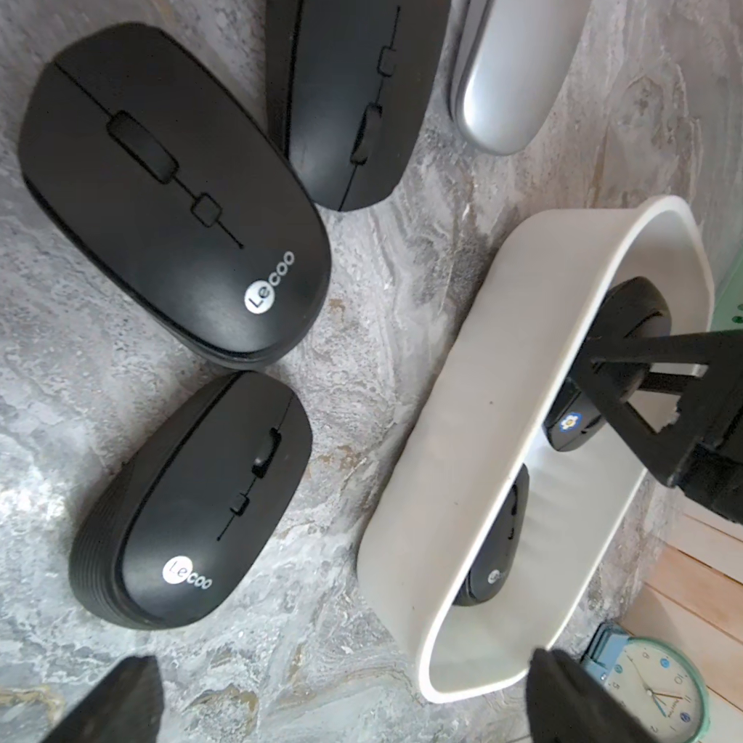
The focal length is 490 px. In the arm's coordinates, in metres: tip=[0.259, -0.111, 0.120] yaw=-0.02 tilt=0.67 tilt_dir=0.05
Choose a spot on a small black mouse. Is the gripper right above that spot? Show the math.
Small black mouse: at (184, 517)
Where the gripper would land: (180, 471)
Gap right in the picture ~ -0.003 m
Gap up in the picture ~ -0.013 m
Picture right, in the arm's axes = (cos(yaw), sin(yaw)) = (cos(-0.02), sin(-0.02)) = (1.000, -0.020)
Picture up, in the arm's axes = (-sin(yaw), cos(yaw)) = (0.020, 1.000)
Move = gap right * picture right + gap up * picture up = -0.003 * (1.000, -0.020) + (-0.013) * (0.020, 1.000) = (-0.003, -0.013) m
Target = tip + move = (0.259, -0.111) + (-0.003, -0.013) = (0.256, -0.124) m
Length of the move = sqrt((-0.003)**2 + (-0.013)**2) = 0.013 m
Lined up (within 0.02 m)? 0.013 < 0.02, so yes
